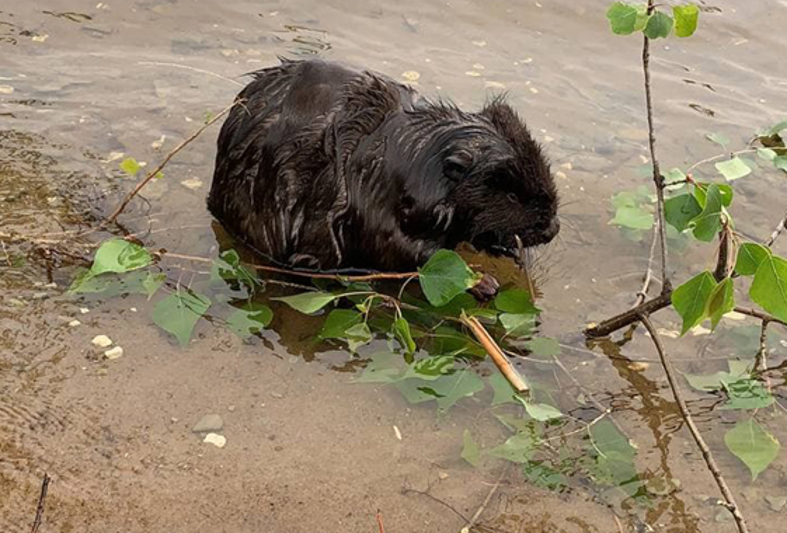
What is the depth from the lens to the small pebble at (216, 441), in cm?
332.4
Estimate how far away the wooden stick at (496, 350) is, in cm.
361.3
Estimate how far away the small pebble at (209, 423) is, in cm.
338.0
